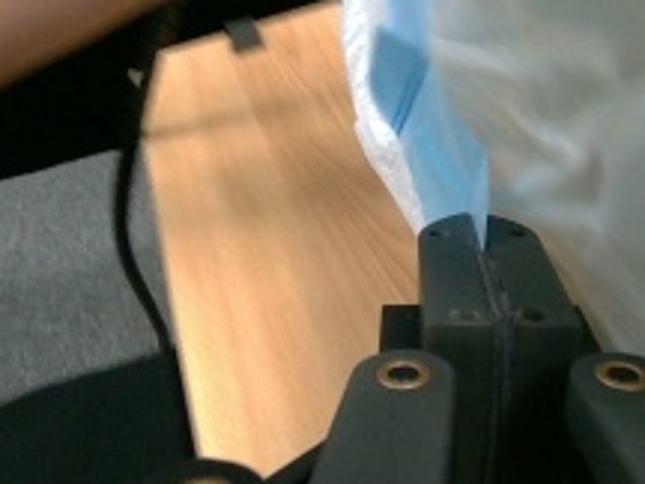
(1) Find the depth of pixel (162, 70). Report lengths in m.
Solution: 0.441 meters
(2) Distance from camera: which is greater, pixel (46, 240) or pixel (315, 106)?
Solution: pixel (46, 240)
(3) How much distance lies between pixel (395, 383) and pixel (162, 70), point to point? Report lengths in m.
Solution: 0.409 meters
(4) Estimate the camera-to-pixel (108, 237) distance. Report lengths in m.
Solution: 1.383 meters
